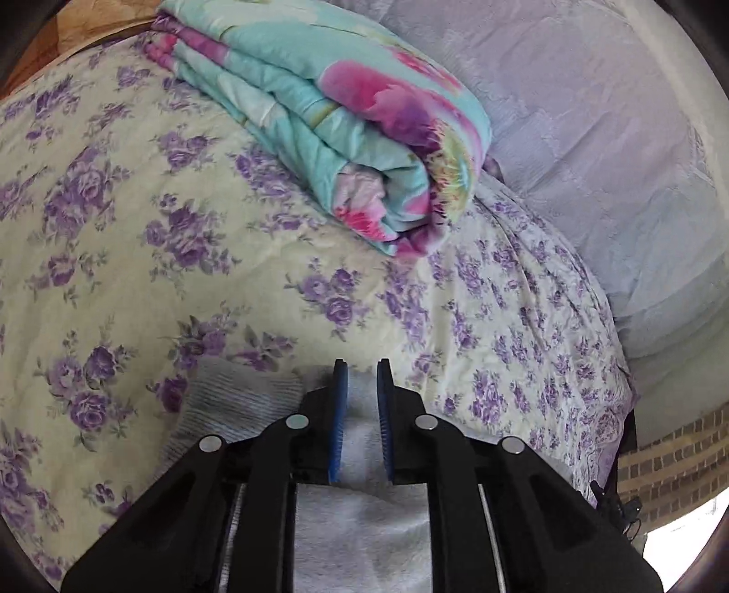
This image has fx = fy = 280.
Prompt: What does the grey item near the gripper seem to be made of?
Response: Soft knitted fabric

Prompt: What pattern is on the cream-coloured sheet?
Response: Purple roses with leaves

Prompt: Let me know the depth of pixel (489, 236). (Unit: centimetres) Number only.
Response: 45

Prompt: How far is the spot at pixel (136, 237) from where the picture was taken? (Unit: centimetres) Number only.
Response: 12

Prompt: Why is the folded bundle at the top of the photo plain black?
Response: It isn't plain black; it is turquoise with pink and purple patterns.

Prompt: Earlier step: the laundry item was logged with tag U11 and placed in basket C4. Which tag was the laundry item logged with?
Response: The laundry item was logged with tag U11.

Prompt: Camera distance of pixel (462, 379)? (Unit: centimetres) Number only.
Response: 26

